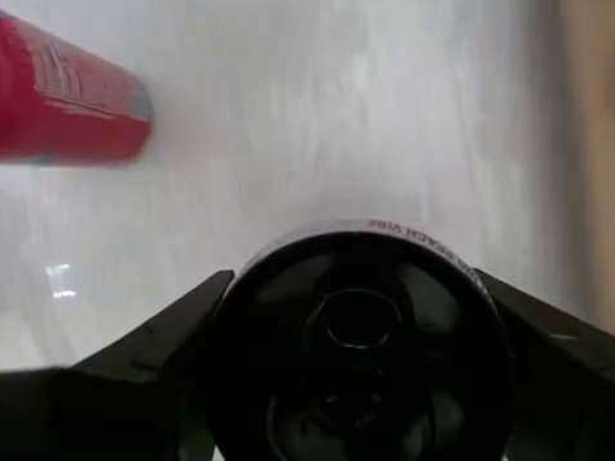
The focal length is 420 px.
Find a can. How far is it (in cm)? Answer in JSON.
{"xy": [8, 96], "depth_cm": 15.6}
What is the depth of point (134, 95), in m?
0.249
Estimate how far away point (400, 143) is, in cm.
25.3
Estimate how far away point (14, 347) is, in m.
0.293
